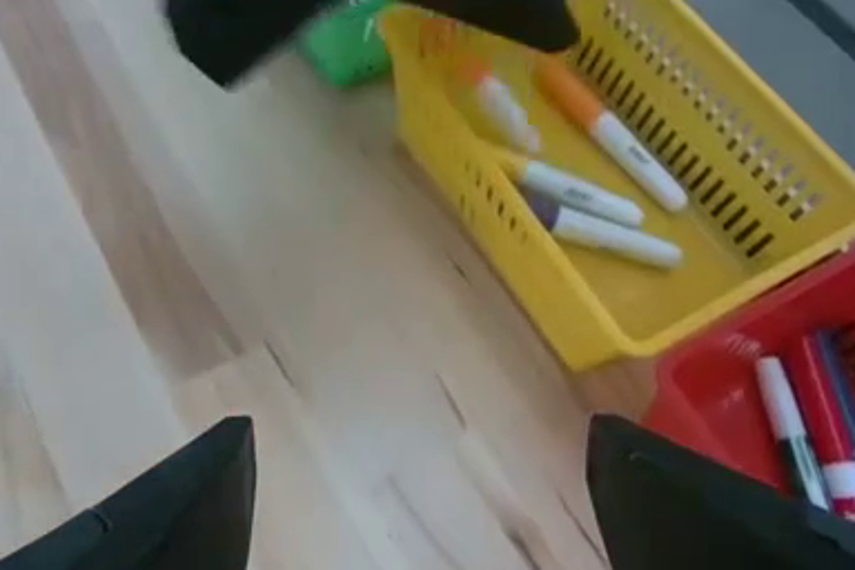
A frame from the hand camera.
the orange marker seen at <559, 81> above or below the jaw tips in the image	above
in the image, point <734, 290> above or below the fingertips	above
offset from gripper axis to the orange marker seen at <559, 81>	right 8.0 centimetres, up 4.1 centimetres
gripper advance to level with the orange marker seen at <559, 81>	23.6 centimetres
